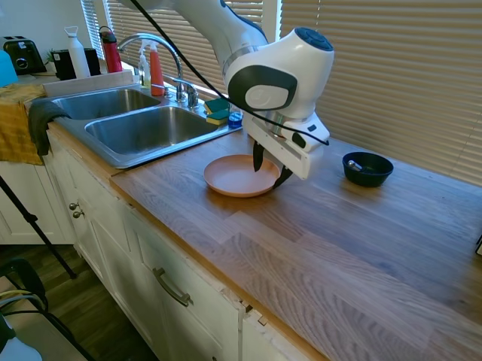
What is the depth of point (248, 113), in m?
0.63
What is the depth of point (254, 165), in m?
0.71
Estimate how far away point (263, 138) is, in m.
0.63
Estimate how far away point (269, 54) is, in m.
0.44
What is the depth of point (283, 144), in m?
0.59
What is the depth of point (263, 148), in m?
0.67
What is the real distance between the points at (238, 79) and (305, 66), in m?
0.10
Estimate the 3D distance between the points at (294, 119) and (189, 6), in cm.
24.5
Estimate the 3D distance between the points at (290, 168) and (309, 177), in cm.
4.7
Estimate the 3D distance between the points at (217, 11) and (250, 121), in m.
0.23
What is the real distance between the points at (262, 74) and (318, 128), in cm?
16.9
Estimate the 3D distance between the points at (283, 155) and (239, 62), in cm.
22.3
